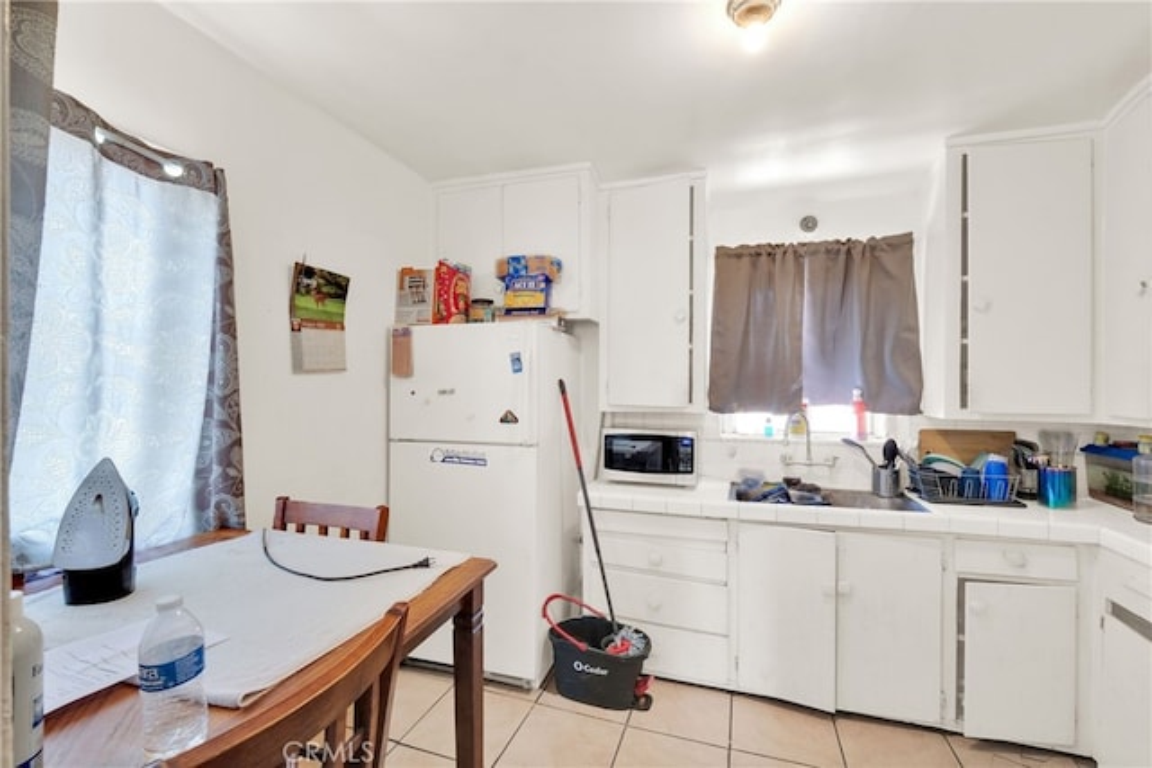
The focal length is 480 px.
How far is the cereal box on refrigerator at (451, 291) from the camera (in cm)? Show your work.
Edges: (451, 262), (449, 323)
Actual span ~ 30.0 cm
Apparent span = sqrt((451 - 449)**2 + (323 - 262)**2) = 61 px
Distance from the camera = focal length * actual span / apparent span = 480 * 30.0 / 61 = 236.1 cm
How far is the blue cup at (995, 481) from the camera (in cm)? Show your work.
Edges: (993, 454), (996, 502)
Actual span ~ 20.1 cm
Apparent span = sqrt((996 - 993)**2 + (502 - 454)**2) = 48 px
Distance from the camera = focal length * actual span / apparent span = 480 * 20.1 / 48 = 201.0 cm
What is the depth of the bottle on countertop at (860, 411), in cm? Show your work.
Edges: (856, 388), (863, 440)
Actual span ~ 27.3 cm
Apparent span = sqrt((863 - 856)**2 + (440 - 388)**2) = 52 px
Distance from the camera = focal length * actual span / apparent span = 480 * 27.3 / 52 = 252.0 cm
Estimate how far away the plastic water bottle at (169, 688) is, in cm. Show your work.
Edges: (168, 596), (174, 756)
Actual span ~ 21.8 cm
Apparent span = sqrt((174 - 168)**2 + (756 - 596)**2) = 160 px
Distance from the camera = focal length * actual span / apparent span = 480 * 21.8 / 160 = 65.4 cm
